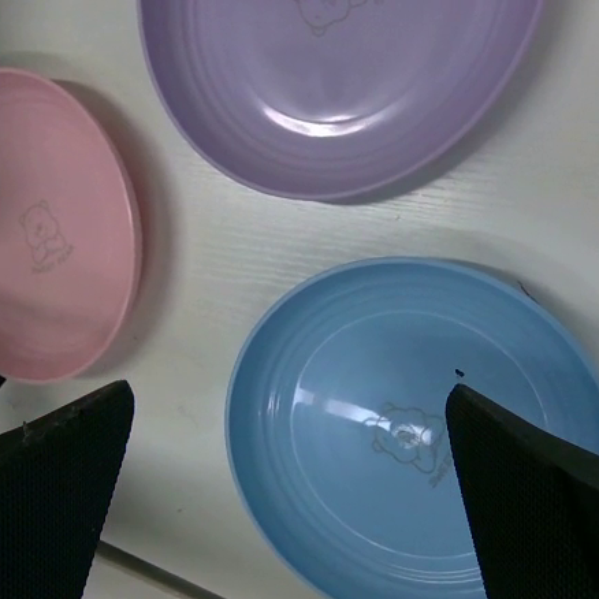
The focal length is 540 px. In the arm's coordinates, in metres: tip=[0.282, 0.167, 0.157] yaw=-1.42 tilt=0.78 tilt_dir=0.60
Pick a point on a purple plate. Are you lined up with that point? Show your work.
Purple plate: pixel (311, 99)
Spot straight below the gripper: (406, 317)
Offset right in the picture ~ -0.055 m
Offset up in the picture ~ 0.111 m
Picture right, in the arm's axes = (cos(yaw), sin(yaw)) = (cos(-1.42), sin(-1.42)) = (0.150, -0.989)
Picture up, in the arm's axes = (-sin(yaw), cos(yaw)) = (0.989, 0.150)
Move = offset right * picture right + offset up * picture up = -0.055 * (0.150, -0.989) + 0.111 * (0.989, 0.150) = (0.102, 0.071) m
Target = tip + move = (0.282, 0.167) + (0.102, 0.071) = (0.384, 0.238) m
Distance to move = sqrt(0.102**2 + 0.071**2) = 0.124 m
Lined up (within 0.02 m)? 0.124 >= 0.02, so no
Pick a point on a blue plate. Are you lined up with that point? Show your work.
Blue plate: pixel (346, 372)
Spot straight below the gripper: (406, 317)
Offset right in the picture ~ -0.032 m
Offset up in the picture ~ -0.033 m
Picture right, in the arm's axes = (cos(yaw), sin(yaw)) = (cos(-1.42), sin(-1.42)) = (0.150, -0.989)
Picture up, in the arm's axes = (-sin(yaw), cos(yaw)) = (0.989, 0.150)
Move = offset right * picture right + offset up * picture up = -0.032 * (0.150, -0.989) + (-0.033) * (0.989, 0.150) = (-0.037, 0.027) m
Target = tip + move = (0.282, 0.167) + (-0.037, 0.027) = (0.245, 0.194) m
Distance to move = sqrt((-0.037)**2 + 0.027**2) = 0.046 m
Lined up (within 0.02 m)? 0.046 >= 0.02, so no
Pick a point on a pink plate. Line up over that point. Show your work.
Pink plate: pixel (25, 215)
Spot straight below the gripper: (406, 317)
Offset right in the picture ~ -0.269 m
Offset up in the picture ~ 0.053 m
Picture right, in the arm's axes = (cos(yaw), sin(yaw)) = (cos(-1.42), sin(-1.42)) = (0.150, -0.989)
Picture up, in the arm's axes = (-sin(yaw), cos(yaw)) = (0.989, 0.150)
Move = offset right * picture right + offset up * picture up = -0.269 * (0.150, -0.989) + 0.053 * (0.989, 0.150) = (0.012, 0.274) m
Target = tip + move = (0.282, 0.167) + (0.012, 0.274) = (0.294, 0.441) m
Distance to move = sqrt(0.012**2 + 0.274**2) = 0.274 m
Already lined up (within 0.02 m)? 0.274 >= 0.02, so no
